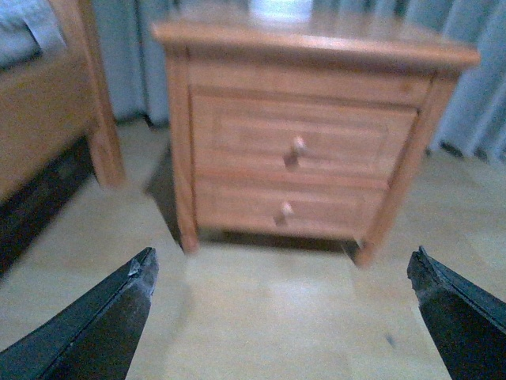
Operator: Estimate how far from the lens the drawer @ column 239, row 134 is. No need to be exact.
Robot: 55 centimetres
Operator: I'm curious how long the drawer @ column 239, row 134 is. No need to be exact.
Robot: 37 centimetres
